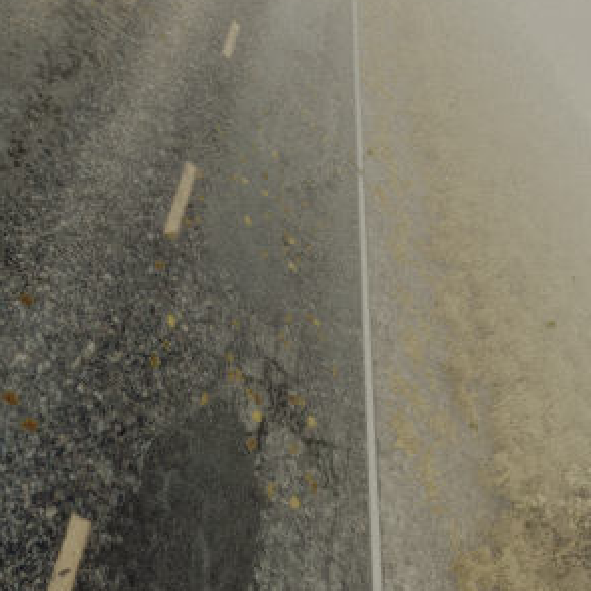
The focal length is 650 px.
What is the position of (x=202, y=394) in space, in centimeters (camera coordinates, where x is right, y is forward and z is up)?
(-99, 692, -99)

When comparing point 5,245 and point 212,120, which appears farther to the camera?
point 212,120

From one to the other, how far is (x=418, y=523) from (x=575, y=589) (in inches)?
122

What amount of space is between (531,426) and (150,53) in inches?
369

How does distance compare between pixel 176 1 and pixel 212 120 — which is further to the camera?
pixel 176 1

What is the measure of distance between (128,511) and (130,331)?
1742mm

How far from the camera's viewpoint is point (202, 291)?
771 centimetres

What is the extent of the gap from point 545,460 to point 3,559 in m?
9.31

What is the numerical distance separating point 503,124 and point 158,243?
785 inches

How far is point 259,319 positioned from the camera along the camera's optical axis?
8.23 meters

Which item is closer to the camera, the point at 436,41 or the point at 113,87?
the point at 113,87

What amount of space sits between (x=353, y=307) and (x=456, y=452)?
8.93 ft

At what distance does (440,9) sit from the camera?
28.1 meters

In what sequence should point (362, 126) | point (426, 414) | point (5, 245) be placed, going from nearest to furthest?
point (5, 245) → point (426, 414) → point (362, 126)

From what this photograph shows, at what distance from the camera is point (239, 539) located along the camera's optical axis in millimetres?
6434

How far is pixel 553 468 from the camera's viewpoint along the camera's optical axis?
11.7 metres

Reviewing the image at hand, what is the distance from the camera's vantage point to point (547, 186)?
23643 mm

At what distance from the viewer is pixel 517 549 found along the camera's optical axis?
9918mm

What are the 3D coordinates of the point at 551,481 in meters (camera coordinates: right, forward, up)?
(4.27, 11.71, -3.02)

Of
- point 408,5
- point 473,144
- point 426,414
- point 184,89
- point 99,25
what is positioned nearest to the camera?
point 99,25

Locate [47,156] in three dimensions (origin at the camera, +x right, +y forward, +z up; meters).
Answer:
(-2.81, 6.98, 1.59)

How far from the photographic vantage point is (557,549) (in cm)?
973

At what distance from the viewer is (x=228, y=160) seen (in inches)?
376
